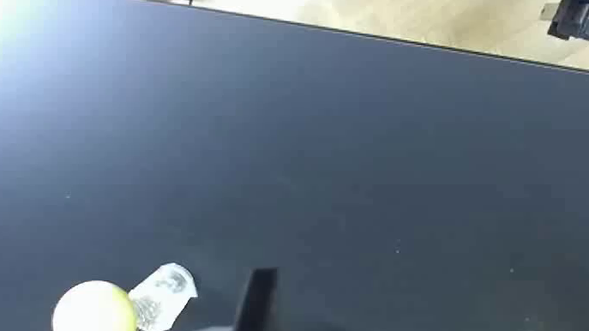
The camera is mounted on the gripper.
Depth comparison between pixel (375,219) and pixel (353,0): which is farther? -> pixel (353,0)
what is distance of pixel (581,224) to the camera -> 61.3 cm
Depth to pixel (145,315), please. -> 63.2 cm
Say the depth of pixel (462,61). -> 60.1 cm
Depth reading at pixel (526,102)? -> 59.7 cm
How far is pixel (375,238) from where the picture was taken? -> 66.5 cm
Taking depth into account, what's the distance between pixel (526,102) and pixel (375,219)? -> 19.1 cm
